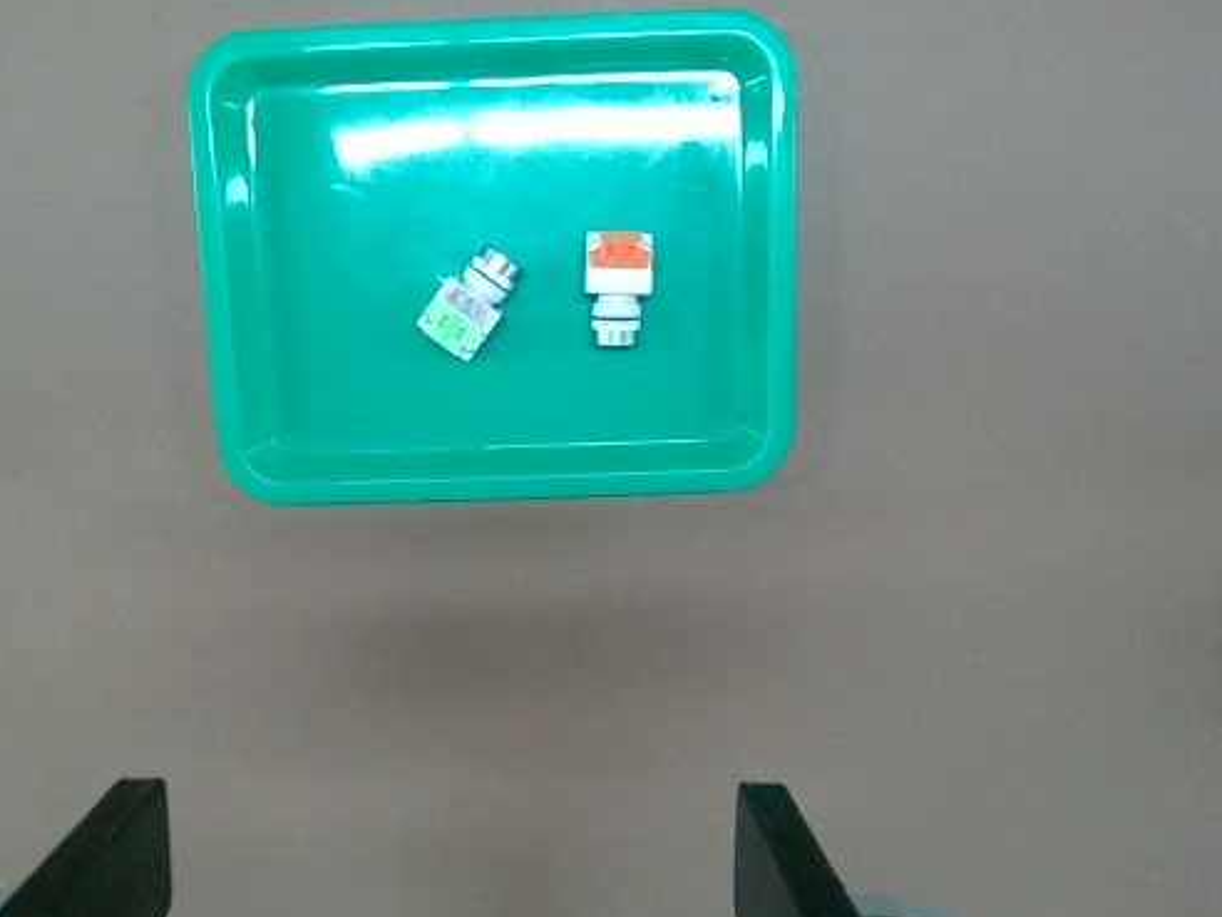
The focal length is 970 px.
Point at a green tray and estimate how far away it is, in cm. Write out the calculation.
Position in the image: (373, 155)
Endpoints: (202, 268), (793, 248)
Size in pixels = sqrt((793 - 202)^2 + (268 - 248)^2) = 591 px
Actual size: about 33.0 cm
Distance = focal length * actual size / size in pixels = 970 * 33.0 / 591 = 54.2 cm
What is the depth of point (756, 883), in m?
0.14
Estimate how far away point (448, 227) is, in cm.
56.0
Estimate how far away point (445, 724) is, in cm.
61.0
